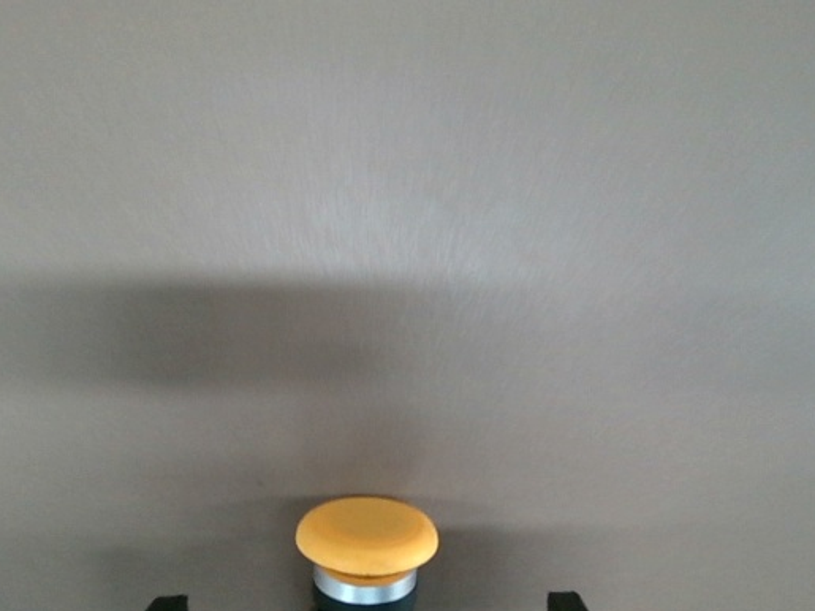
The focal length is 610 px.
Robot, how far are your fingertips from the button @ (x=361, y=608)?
The button @ (x=361, y=608) sits 6mm from the gripper's fingertips.
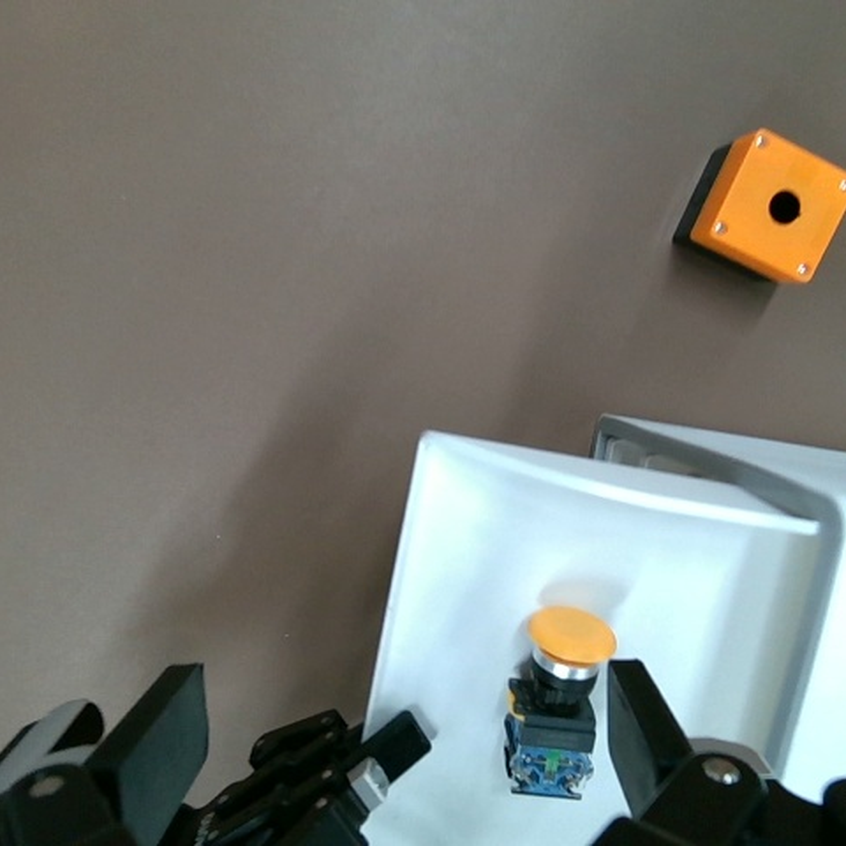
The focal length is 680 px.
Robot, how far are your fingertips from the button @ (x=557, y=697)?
The button @ (x=557, y=697) sits 141mm from the gripper's fingertips.
